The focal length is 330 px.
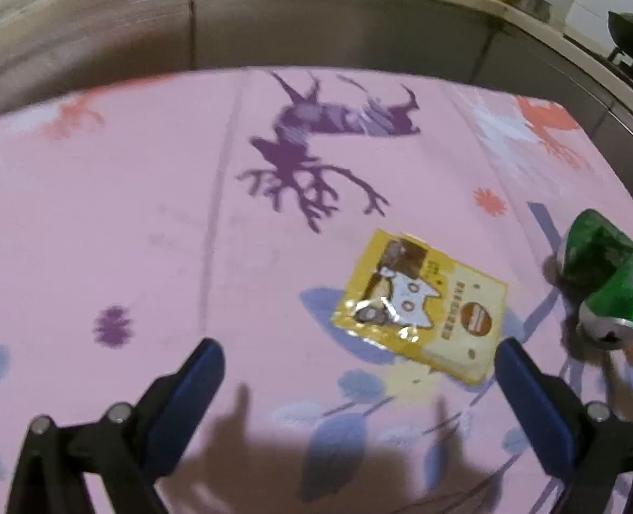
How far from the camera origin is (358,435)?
0.152 meters

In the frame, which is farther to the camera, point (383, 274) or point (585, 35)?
point (585, 35)

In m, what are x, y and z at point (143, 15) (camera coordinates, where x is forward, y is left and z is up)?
(0.339, 0.269, 0.348)

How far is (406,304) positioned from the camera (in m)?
0.184

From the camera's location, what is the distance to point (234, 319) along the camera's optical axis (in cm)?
17.8

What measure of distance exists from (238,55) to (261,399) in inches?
21.09

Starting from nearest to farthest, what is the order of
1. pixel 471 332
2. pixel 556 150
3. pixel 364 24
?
1. pixel 471 332
2. pixel 556 150
3. pixel 364 24

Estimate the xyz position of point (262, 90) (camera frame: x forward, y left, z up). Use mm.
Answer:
(312, 60, 172)

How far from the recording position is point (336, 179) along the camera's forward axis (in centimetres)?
24.5

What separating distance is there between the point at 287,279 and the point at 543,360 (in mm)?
181

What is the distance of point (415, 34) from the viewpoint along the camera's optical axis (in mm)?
591

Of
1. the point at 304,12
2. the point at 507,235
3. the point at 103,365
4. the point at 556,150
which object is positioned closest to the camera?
the point at 103,365

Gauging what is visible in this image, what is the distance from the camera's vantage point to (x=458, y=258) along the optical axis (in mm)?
218

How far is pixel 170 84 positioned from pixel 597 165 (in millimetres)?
583

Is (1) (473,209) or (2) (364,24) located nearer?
(1) (473,209)

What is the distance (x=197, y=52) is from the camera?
1.444 feet

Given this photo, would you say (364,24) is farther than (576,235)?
Yes

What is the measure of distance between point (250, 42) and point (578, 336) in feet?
1.967

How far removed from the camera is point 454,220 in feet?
0.780

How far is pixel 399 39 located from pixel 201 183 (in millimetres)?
605

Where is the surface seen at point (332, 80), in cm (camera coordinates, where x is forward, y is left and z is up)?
(34.3, -1.4, 20.3)

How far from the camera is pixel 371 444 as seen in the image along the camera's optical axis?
14.9cm

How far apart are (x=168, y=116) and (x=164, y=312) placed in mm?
199
